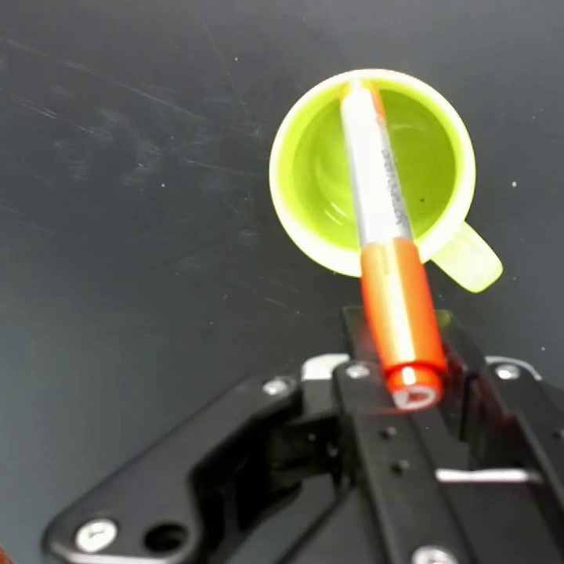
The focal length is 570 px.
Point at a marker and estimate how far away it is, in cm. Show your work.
Position in the image: (376, 173)
Opposite edges: (360, 251), (413, 238)
Span in the image = sqrt((413 - 360)^2 + (251 - 238)^2) = 55 px
Real span: about 1.6 cm
Depth = focal length * real span / span in the image = 570 * 1.6 / 55 = 16.6 cm
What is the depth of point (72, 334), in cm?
40.6
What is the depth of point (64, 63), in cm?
34.9
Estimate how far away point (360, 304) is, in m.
0.358
